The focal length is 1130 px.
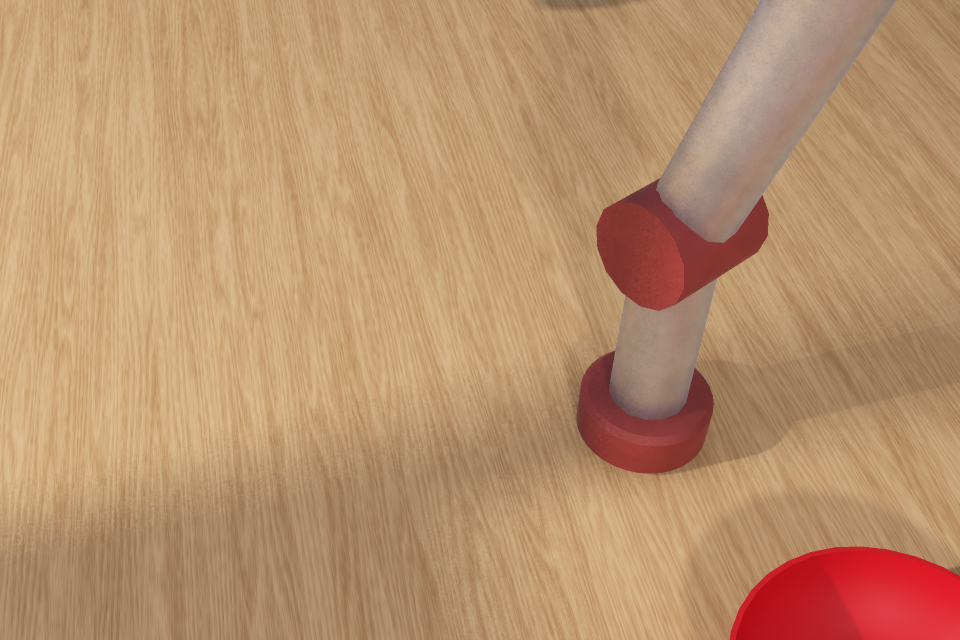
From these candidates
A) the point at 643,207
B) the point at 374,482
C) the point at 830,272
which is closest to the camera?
the point at 643,207

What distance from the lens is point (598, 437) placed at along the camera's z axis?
28.11 inches

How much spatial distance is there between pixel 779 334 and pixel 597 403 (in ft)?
0.591

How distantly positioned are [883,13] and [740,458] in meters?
0.336

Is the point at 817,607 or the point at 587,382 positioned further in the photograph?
the point at 587,382

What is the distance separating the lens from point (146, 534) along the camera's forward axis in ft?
2.206

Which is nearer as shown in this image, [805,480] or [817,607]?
[817,607]

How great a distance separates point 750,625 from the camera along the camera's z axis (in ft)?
1.985

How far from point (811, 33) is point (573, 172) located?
470 millimetres

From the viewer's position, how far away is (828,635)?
63.1 centimetres

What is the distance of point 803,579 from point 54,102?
0.740m

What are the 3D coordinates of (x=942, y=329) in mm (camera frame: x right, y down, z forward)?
(339, 7, 829)

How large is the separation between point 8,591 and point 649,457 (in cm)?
38.4

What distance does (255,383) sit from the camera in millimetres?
762

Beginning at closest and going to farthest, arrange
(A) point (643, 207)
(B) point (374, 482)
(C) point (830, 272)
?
1. (A) point (643, 207)
2. (B) point (374, 482)
3. (C) point (830, 272)

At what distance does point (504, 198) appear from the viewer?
0.919m

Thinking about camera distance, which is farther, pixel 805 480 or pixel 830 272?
pixel 830 272

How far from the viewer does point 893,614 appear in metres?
0.632

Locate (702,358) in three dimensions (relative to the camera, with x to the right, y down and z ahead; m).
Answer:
(0.157, 0.027, 0.797)

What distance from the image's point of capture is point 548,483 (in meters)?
0.712

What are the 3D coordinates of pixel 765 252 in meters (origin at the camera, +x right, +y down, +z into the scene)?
(0.223, -0.053, 0.884)

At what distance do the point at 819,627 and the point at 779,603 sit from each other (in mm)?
31

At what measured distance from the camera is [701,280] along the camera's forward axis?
610 millimetres
